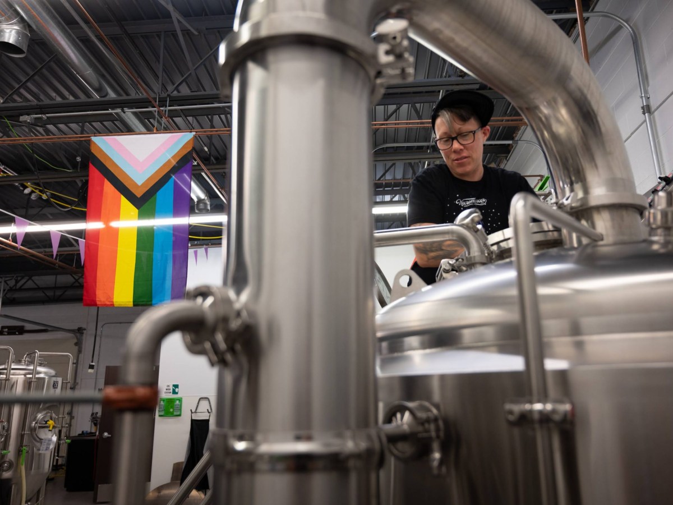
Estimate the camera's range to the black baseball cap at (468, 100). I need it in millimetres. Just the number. 2646
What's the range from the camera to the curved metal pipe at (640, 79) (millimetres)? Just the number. 4623
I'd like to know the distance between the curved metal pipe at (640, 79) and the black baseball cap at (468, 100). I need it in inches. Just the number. 97.4
